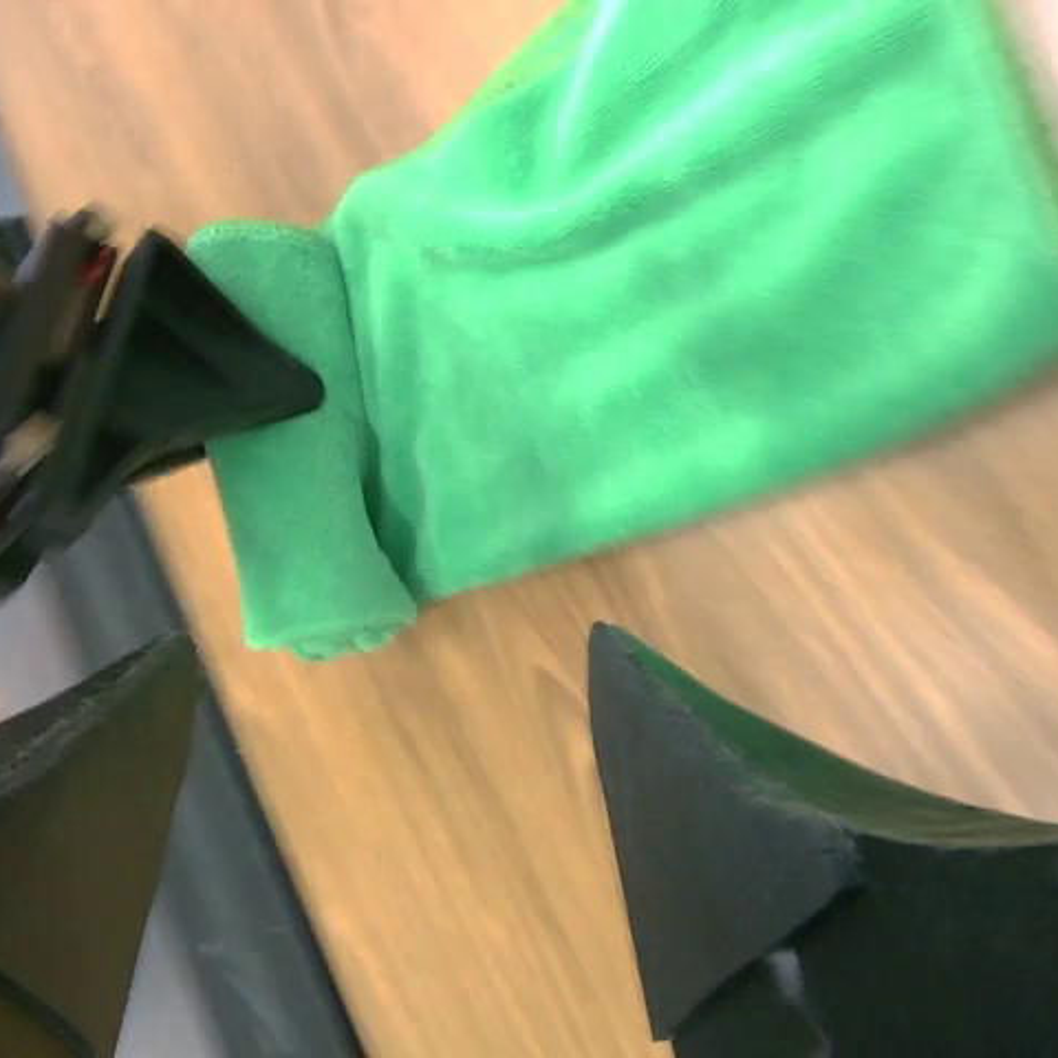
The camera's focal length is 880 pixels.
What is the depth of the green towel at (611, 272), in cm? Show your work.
Actual size ≈ 19.4 cm
Edge pixels: (327, 383), (1030, 110)
Apparent size = √((1030 - 327)² + (383 - 110)²) = 754 px
Depth = focal length × actual size / apparent size = 880 × 19.4 / 754 = 22.6 cm
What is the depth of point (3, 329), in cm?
21.6
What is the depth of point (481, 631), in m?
0.298
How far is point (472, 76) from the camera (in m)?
0.267
